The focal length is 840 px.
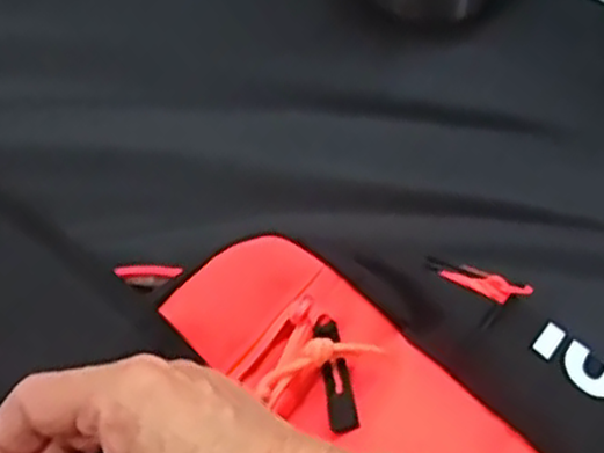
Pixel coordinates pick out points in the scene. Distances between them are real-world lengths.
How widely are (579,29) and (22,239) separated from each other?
0.44 meters

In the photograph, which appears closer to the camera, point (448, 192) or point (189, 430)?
point (189, 430)

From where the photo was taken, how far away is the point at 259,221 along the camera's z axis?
0.43 m

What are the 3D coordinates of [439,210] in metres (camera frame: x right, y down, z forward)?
(0.075, -0.009, 0.458)

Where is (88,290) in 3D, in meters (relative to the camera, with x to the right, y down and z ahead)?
(-0.092, 0.027, 0.369)

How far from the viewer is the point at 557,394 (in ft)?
1.18

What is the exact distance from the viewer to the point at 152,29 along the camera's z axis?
1.811ft

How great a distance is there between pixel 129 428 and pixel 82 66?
315 millimetres

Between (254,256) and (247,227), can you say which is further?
(247,227)

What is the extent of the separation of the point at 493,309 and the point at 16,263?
8.33 inches

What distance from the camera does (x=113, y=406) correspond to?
0.927ft

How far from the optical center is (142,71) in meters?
0.52

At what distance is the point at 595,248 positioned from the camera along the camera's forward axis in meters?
0.44

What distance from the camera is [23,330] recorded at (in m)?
0.36

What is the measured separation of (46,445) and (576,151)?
13.77 inches

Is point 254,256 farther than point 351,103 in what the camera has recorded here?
No

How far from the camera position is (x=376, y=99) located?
529mm

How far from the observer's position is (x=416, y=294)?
37.8 cm

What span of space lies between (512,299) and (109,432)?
192 mm

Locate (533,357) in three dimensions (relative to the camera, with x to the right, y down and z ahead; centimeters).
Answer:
(10.0, 5.6, 36.6)

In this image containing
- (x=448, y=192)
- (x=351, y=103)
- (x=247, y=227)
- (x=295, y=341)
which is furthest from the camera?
(x=351, y=103)

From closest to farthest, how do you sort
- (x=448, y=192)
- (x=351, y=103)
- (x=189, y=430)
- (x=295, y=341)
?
(x=189, y=430) < (x=295, y=341) < (x=448, y=192) < (x=351, y=103)
